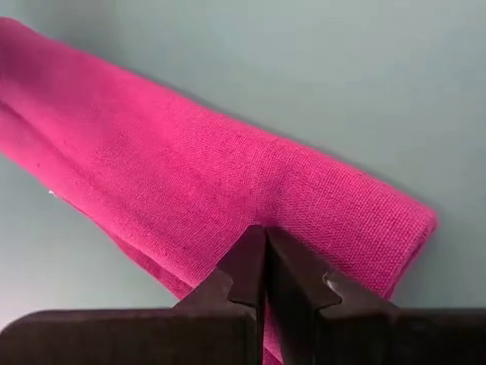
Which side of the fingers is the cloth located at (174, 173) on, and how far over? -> I'd say 3.4 centimetres to the left.
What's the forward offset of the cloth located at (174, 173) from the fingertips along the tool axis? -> Approx. 2.7 centimetres.
